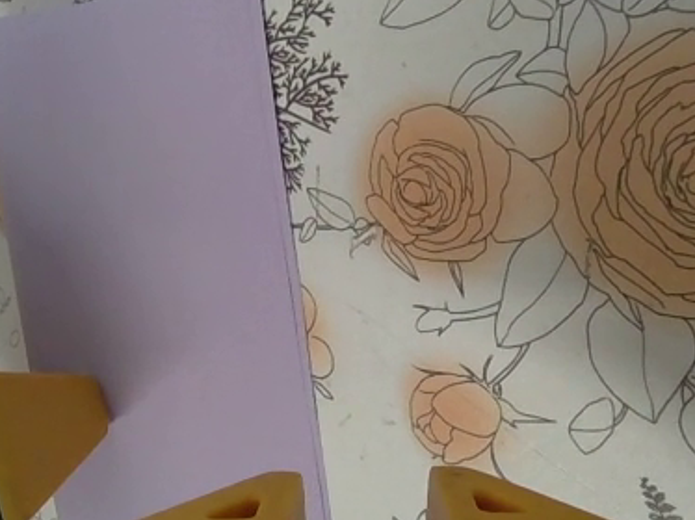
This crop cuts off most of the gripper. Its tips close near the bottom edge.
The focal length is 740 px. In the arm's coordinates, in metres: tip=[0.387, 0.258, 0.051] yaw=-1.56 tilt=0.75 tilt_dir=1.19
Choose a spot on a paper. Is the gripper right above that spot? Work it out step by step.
Paper: at (127, 101)
Where the gripper would land: (503, 417)
Gap right in the picture: about -0.096 m
Gap up in the picture: about 0.050 m
Picture right, in the arm's axes = (cos(yaw), sin(yaw)) = (cos(-1.56), sin(-1.56)) = (0.011, -1.000)
Picture up, in the arm's axes = (-sin(yaw), cos(yaw)) = (1.000, 0.011)
Move = gap right * picture right + gap up * picture up = -0.096 * (0.011, -1.000) + 0.050 * (1.000, 0.011) = (0.049, 0.097) m
Goal = tip + move = (0.387, 0.258) + (0.049, 0.097) = (0.436, 0.355) m
Distance to move = sqrt(0.049^2 + 0.097^2) = 0.109 m
Lined up (within 0.02 m)? 0.109 >= 0.02, so no
